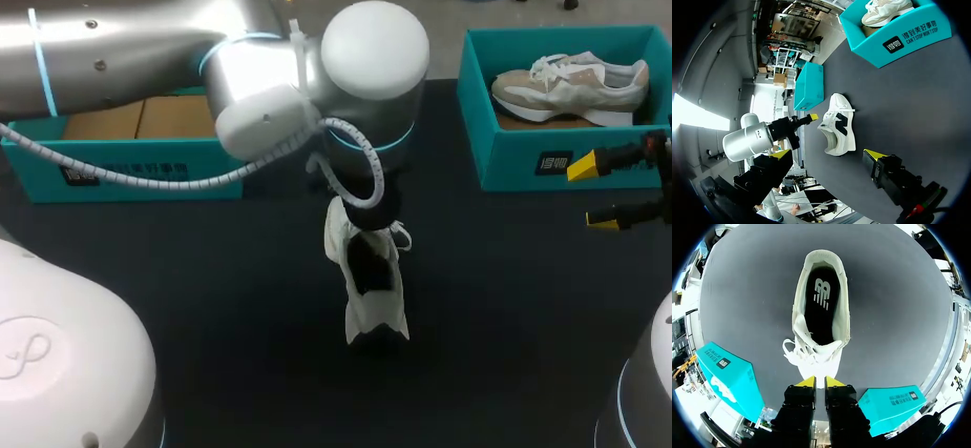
point (796,374) depth estimate - 28.4 centimeters.
point (867,369) camera depth - 26.5 centimeters.
distance from point (853,319) to point (743,337) - 33.9 centimeters.
